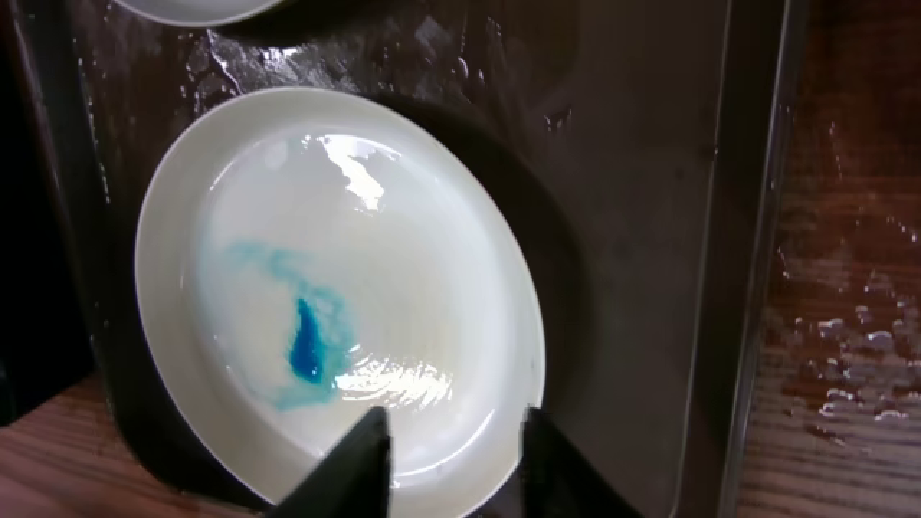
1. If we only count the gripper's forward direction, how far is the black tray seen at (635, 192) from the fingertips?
roughly 77 mm
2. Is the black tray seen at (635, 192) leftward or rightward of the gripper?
right
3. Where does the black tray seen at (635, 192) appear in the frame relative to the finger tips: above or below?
above
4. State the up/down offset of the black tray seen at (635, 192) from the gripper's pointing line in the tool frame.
up: 27 mm
